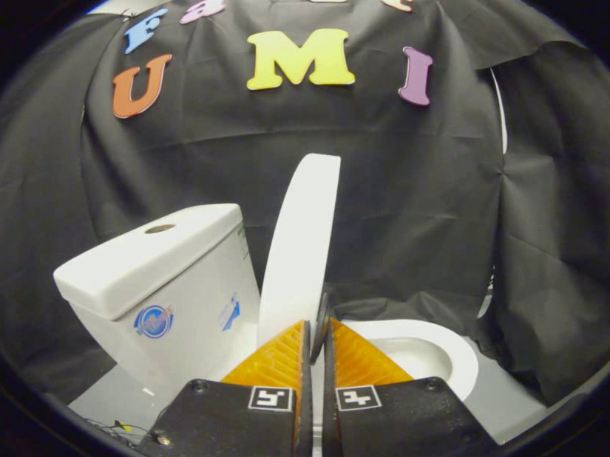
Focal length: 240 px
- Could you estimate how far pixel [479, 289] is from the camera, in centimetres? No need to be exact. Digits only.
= 87
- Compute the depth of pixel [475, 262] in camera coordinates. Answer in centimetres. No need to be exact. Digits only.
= 85
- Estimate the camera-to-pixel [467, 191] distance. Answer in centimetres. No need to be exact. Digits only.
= 79
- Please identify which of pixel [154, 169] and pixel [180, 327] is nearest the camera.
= pixel [180, 327]
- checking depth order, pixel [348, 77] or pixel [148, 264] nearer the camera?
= pixel [148, 264]
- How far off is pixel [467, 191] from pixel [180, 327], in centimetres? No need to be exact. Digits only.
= 103
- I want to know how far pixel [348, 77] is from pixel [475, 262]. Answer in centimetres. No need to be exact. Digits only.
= 103
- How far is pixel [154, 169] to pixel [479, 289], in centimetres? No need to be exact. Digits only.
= 159
